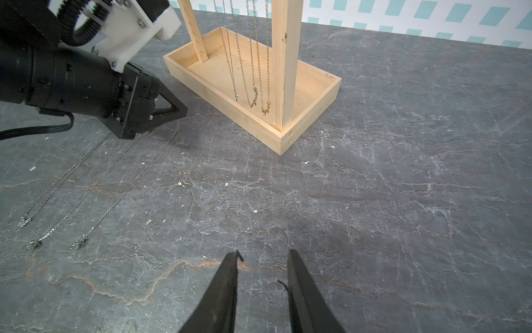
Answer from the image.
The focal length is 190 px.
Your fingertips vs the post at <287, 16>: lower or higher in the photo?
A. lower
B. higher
A. lower
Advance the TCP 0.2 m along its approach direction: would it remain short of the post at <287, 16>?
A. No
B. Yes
A. No
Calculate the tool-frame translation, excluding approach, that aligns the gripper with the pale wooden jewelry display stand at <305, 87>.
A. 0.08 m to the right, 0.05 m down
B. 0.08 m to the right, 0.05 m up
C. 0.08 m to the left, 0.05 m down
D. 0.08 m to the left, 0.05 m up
B. 0.08 m to the right, 0.05 m up
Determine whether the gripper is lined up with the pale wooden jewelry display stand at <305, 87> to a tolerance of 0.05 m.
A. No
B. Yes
A. No
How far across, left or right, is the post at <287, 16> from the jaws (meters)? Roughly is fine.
0.02 m to the right
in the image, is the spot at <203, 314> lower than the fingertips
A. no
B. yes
B. yes
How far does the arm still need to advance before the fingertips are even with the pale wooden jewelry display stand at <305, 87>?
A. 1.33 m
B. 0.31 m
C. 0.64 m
B. 0.31 m
